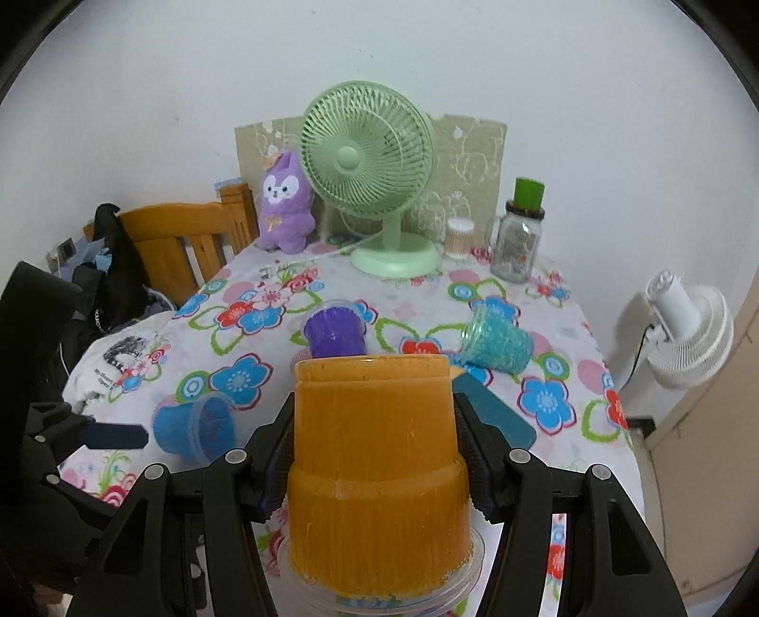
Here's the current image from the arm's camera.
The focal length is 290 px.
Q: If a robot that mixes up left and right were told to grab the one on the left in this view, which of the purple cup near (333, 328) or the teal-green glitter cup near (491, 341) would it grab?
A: the teal-green glitter cup
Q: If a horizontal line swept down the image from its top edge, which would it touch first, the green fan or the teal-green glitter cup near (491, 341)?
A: the green fan
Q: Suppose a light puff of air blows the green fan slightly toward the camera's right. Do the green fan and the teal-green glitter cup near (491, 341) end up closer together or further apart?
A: closer together
